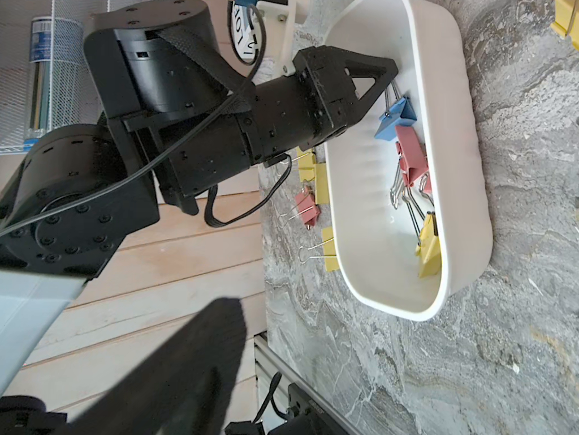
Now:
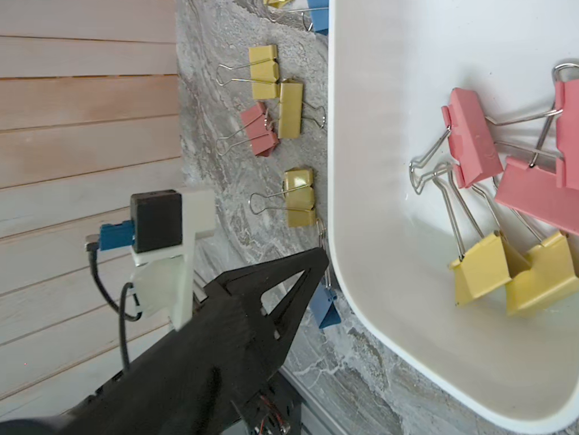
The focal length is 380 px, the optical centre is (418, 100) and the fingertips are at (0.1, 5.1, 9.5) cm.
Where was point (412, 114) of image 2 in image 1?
[386, 158]
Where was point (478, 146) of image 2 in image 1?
[408, 158]
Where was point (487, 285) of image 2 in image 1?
[427, 251]
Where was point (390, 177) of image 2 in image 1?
[377, 205]
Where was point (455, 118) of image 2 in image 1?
[401, 146]
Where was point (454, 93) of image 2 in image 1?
[397, 129]
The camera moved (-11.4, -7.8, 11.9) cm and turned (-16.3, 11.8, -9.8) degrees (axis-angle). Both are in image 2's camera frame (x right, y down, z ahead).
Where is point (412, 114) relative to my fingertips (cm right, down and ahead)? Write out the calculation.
Same point in image 1: (386, 158)
Lens distortion: small
With the camera's turn undone = (386, 158) rotated by (16.3, -11.8, 9.8) degrees = (304, 36)
Disparity in x = 304 - 412 = -108 px
Pixels from centre = 304 - 418 = -114 px
Depth = (focal length · move right - pixels from centre · move ahead) / disparity = (380 · (-11.4) - (-114) · 11.9) / (-108) = (-4332 - (-1356.6)) / (-108) = -2975.4 / (-108) = 27.6 cm
Right of the camera = (x - centre x) · depth / focal length = (412 - 418) · 27.6 / 380 = -0.4 cm
Down from the camera = (y - centre y) · depth / focal length = (114 - 100) · 27.6 / 380 = 1.0 cm
Offset = (right, down, depth) - fingertips = (-0.4, 1.0, 27.6) - (0.1, 5.1, 9.5) = (-0.5, -4.1, 18.1) cm
Is that point where the fingertips would close? no
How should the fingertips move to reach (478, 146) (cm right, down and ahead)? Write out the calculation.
Same point in image 1: (408, 158)
Lens distortion: small
With the camera's turn undone = (408, 158) rotated by (16.3, -11.8, 9.8) degrees = (327, 40)
Disparity in x = 327 - 478 = -151 px
Pixels from centre = 327 - 418 = -91 px
Depth = (focal length · move right - pixels from centre · move ahead) / disparity = (380 · (-11.4) - (-91) · 11.9) / (-151) = (-4332 - (-1082.9)) / (-151) = -3249.1 / (-151) = 21.5 cm
Right of the camera ≈ 3.4 cm
Down from the camera ≈ 2.4 cm
Offset = (right, down, depth) - fingertips = (3.4, 2.4, 21.5) - (0.1, 5.1, 9.5) = (3.3, -2.7, 12.0) cm
Is that point where the fingertips would close? no
